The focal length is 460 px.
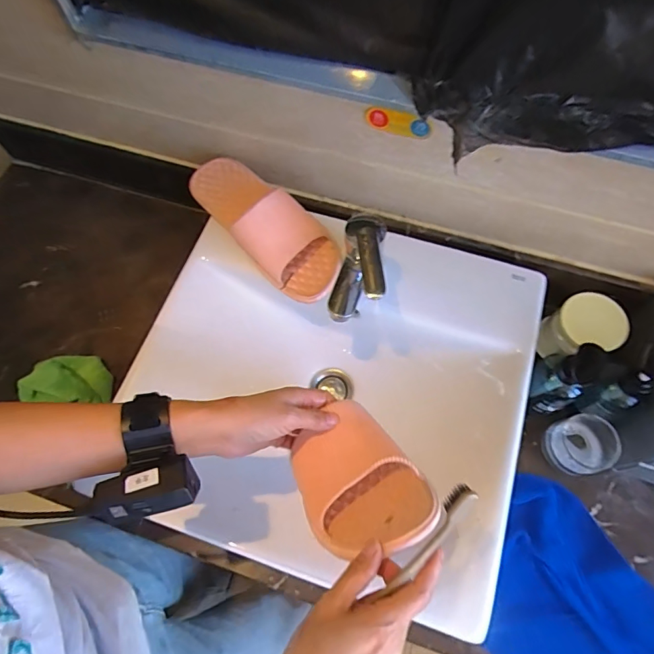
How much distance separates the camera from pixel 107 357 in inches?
27.79

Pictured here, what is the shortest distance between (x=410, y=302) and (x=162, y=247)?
42.5 cm

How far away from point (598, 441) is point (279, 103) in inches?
23.31

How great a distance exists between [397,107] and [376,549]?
0.420m

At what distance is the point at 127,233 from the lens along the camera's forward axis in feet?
2.566

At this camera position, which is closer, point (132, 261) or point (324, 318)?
point (324, 318)

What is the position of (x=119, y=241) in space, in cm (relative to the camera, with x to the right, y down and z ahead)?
(-35.2, -14.5, 77.8)

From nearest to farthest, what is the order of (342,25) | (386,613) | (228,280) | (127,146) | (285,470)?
(386,613)
(342,25)
(285,470)
(228,280)
(127,146)

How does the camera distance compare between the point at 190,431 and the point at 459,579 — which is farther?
the point at 459,579

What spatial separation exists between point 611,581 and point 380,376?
0.368 meters

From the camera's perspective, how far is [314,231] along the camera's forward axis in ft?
1.909

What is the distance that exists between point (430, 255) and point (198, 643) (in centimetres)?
53.4

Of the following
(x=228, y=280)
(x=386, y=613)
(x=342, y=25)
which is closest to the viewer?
(x=386, y=613)

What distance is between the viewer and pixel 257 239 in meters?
0.553

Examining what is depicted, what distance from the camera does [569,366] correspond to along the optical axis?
1.794 ft

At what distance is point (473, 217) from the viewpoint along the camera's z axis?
624 mm

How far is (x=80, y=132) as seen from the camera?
2.428 feet

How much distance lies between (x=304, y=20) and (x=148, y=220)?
472 millimetres

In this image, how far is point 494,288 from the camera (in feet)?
1.934

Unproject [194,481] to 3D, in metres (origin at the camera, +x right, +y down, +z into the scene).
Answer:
(-0.100, 0.117, 0.351)

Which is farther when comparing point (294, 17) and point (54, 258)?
point (54, 258)

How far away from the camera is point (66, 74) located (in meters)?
0.632

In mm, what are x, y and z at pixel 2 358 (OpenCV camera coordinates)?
(-501, 48, 711)
